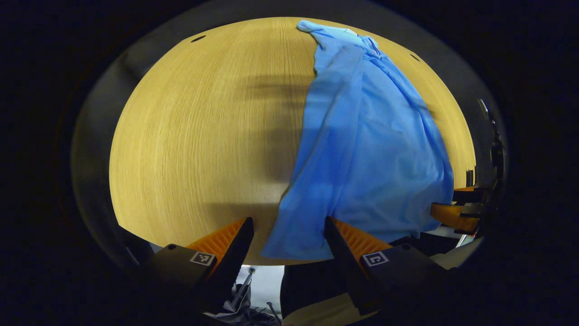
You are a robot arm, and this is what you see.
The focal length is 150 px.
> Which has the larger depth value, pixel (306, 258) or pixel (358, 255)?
pixel (306, 258)
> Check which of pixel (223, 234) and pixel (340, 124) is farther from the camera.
pixel (340, 124)
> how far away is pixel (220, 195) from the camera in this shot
0.145 m
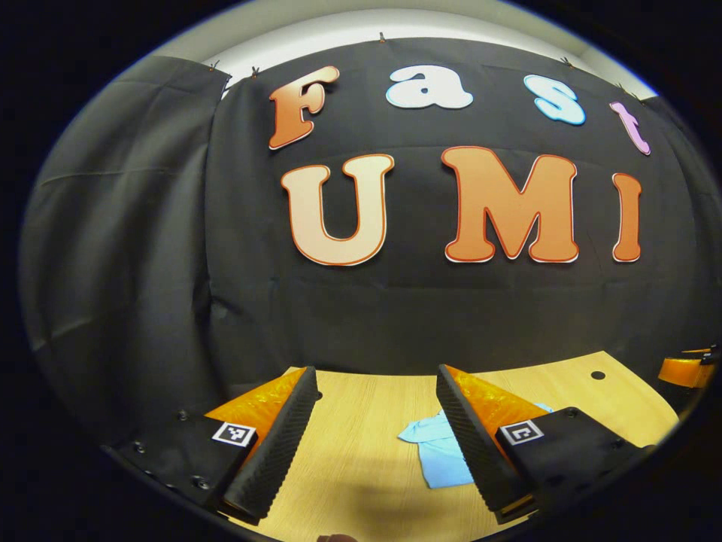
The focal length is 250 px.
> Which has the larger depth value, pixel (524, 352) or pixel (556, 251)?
pixel (524, 352)
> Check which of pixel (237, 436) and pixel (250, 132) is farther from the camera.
pixel (250, 132)
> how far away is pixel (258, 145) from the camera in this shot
0.594 m
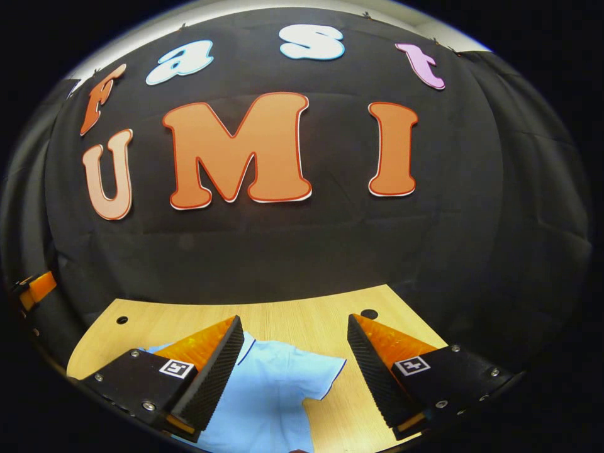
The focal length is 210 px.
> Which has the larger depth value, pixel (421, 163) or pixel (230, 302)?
pixel (230, 302)
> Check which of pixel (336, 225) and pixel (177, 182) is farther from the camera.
pixel (336, 225)
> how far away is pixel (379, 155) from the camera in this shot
0.464 m
